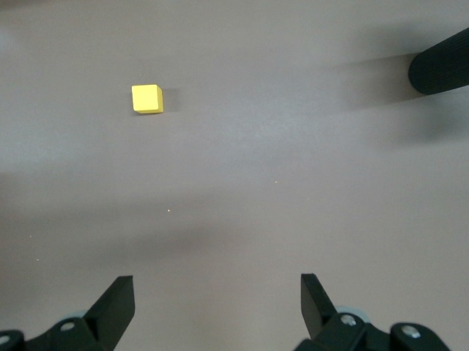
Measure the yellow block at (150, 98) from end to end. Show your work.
Real span ≈ 5.6 cm
Opposite edges: (133, 100), (162, 98)
Span in pixels = √((162 − 133)² + (100 − 98)²) = 29 px
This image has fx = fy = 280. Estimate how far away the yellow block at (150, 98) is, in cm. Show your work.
Depth = focal length × real span ÷ span in pixels = 280 × 5.6 ÷ 29 = 54.1 cm
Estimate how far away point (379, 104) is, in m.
0.616
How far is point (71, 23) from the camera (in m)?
0.587
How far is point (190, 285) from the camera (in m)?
0.641
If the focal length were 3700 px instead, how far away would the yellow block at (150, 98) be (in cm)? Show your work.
Depth = focal length × real span ÷ span in pixels = 3700 × 5.6 ÷ 29 = 714.5 cm
